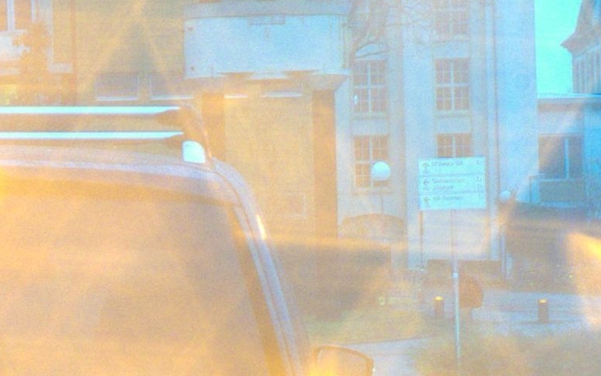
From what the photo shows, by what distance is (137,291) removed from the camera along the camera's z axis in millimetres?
4776

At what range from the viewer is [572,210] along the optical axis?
12.7 meters

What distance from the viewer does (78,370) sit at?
475cm

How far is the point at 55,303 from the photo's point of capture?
4734 millimetres

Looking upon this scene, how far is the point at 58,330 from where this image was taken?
4764 mm

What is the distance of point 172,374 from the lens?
473 centimetres

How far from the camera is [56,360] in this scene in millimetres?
4767

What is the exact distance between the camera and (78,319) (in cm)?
474
